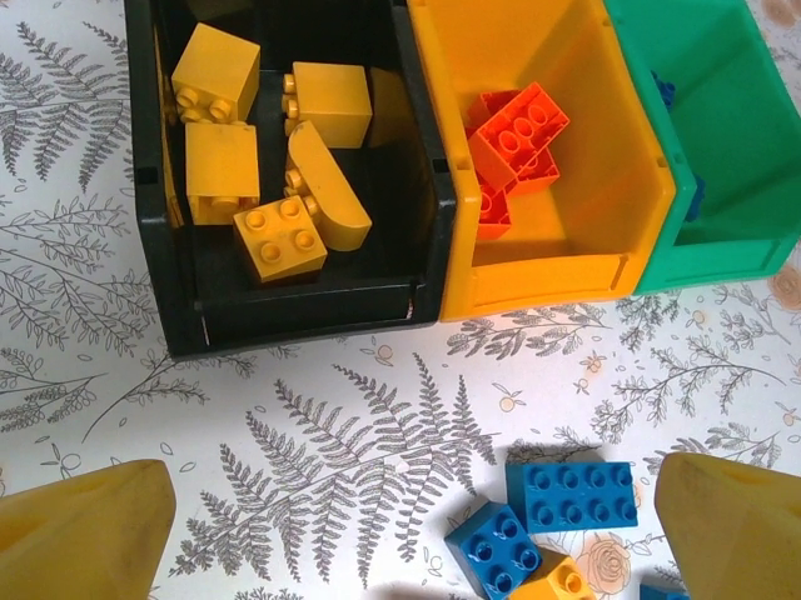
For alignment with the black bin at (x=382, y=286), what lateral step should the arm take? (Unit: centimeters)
left 1.2

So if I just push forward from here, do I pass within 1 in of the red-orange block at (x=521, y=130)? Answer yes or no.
No

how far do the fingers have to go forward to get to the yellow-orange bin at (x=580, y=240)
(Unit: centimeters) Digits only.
21.6

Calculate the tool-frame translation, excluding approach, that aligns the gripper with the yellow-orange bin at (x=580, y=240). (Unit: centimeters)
right 10.5, down 2.5

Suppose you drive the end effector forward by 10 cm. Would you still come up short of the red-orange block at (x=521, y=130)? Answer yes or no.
Yes

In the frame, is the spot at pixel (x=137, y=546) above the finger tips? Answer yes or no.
No

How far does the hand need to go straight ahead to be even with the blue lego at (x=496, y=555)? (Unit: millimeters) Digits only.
80

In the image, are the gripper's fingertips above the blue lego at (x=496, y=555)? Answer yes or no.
Yes

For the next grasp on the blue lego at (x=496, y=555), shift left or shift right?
right

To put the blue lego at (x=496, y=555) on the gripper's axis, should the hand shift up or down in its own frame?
down

